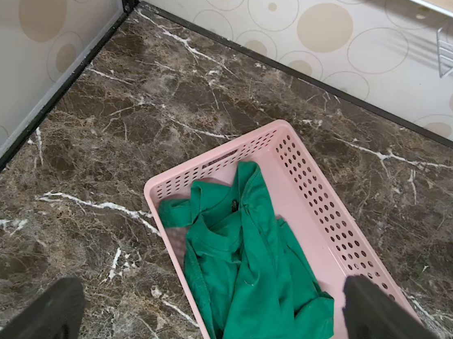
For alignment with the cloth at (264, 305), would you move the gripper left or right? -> I'd say right.
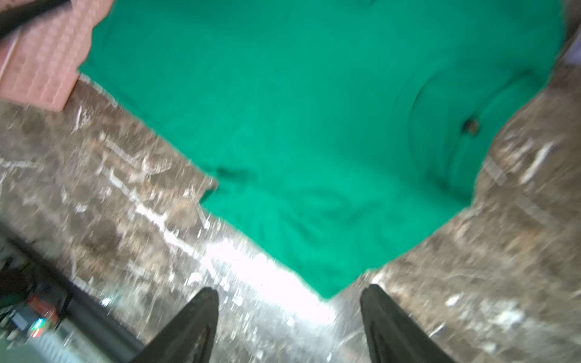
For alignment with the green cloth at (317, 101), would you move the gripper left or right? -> I'd say right.
